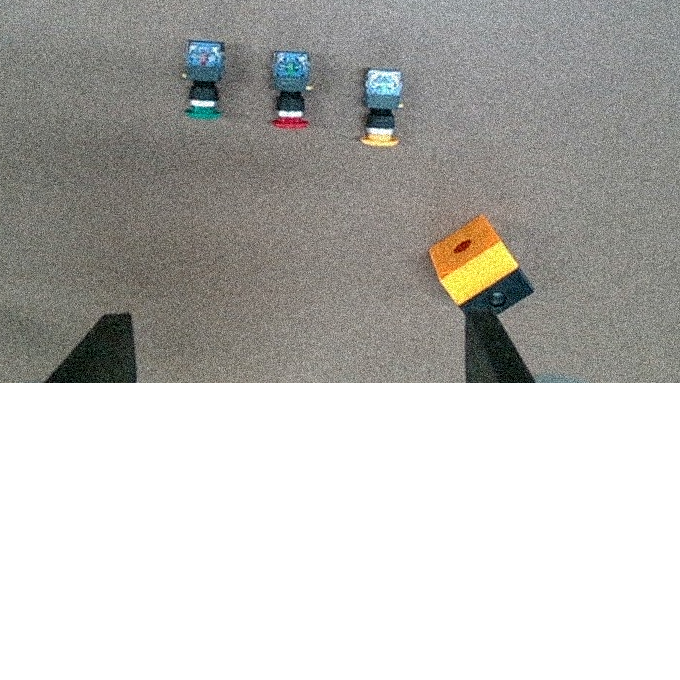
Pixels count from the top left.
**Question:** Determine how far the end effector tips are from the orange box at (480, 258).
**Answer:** roughly 16.3 in

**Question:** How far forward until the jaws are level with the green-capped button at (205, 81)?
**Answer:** 16.1 in from the fingertips.

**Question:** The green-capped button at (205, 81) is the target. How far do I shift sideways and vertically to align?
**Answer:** It needs 4.6 in left and 1.9 in up.

